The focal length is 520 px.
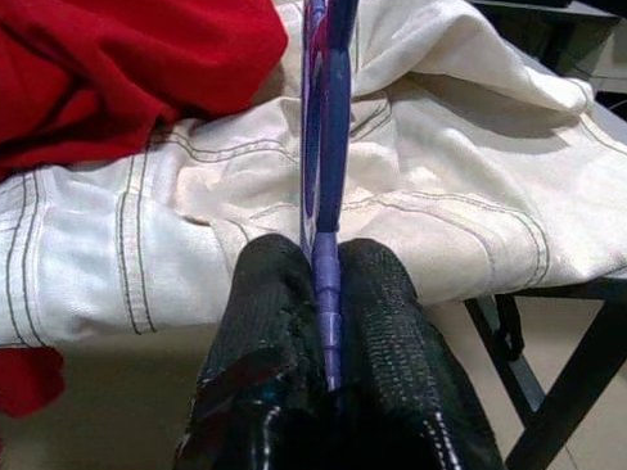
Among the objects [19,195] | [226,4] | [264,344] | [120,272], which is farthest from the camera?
[226,4]

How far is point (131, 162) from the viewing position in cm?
26.4

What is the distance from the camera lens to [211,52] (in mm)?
271

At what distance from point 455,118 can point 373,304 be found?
12.86 inches

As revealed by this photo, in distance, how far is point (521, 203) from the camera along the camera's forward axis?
0.277 metres

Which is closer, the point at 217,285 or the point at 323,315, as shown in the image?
the point at 323,315

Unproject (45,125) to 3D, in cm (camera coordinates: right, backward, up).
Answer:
(-12.9, -23.9, 5.3)

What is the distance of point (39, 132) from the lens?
239mm

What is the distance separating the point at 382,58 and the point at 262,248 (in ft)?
0.892

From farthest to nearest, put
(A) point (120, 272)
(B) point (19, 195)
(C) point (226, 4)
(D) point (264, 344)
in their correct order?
1. (C) point (226, 4)
2. (B) point (19, 195)
3. (A) point (120, 272)
4. (D) point (264, 344)

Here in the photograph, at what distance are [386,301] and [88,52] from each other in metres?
0.207

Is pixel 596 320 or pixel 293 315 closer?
pixel 293 315

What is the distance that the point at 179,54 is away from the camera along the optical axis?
0.253 m

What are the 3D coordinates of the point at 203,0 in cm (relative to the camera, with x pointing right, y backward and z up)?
(-6.2, -28.5, 13.2)

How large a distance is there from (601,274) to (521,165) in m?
0.100

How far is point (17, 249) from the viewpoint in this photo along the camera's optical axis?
0.659 ft

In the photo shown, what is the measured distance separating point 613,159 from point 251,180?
0.891 ft

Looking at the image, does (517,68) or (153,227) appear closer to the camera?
(153,227)

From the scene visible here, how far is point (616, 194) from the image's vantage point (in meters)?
0.340

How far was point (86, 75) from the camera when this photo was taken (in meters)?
0.232

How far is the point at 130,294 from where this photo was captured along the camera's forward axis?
196 mm

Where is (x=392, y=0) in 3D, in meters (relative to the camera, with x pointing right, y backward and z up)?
(0.053, -0.350, 0.158)

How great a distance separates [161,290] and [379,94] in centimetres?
21.4
